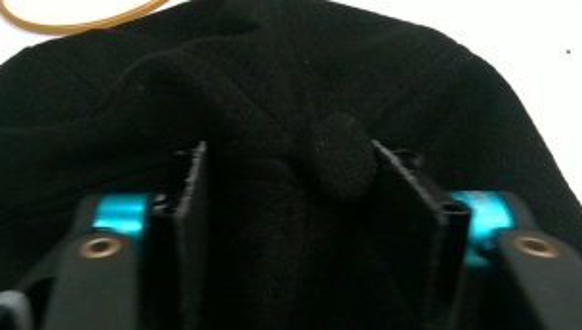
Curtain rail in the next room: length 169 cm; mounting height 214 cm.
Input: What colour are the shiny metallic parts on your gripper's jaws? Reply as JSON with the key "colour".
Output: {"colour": "blue"}
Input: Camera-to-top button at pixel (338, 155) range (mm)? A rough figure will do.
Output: 104 millimeters
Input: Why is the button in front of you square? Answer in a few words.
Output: It isn't square; it's round.
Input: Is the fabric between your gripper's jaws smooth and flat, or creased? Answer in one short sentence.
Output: The fabric is creased and bunched up.
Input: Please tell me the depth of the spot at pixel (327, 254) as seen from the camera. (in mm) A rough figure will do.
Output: 110 millimeters
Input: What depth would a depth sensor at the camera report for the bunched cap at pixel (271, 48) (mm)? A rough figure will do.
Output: 143 millimeters
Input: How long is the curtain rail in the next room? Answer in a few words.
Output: 169 cm
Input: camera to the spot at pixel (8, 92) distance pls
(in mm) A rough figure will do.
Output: 163 millimeters
